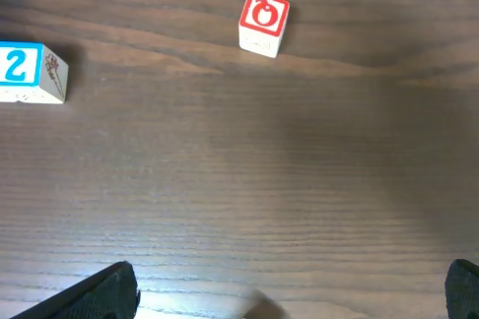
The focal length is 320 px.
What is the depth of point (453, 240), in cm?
24.5
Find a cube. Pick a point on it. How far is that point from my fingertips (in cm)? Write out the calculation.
Where the fingertips would meet: at (286, 287), depth ≈ 9.5 cm
Cube: at (264, 14), depth ≈ 22.1 cm
Ahead = object depth - fingertip depth = 22.1 - 9.5 = 12.6 cm
Right of the fingertips ≈ -1.5 cm
Down from the fingertips ≈ -14.3 cm
Straight-line distance = sqrt(ahead^2 + right^2 + down^2) = sqrt(12.6^2 + (-1.5)^2 + (-14.3)^2) = 19.1 cm
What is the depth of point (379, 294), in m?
0.232
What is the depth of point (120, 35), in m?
0.238
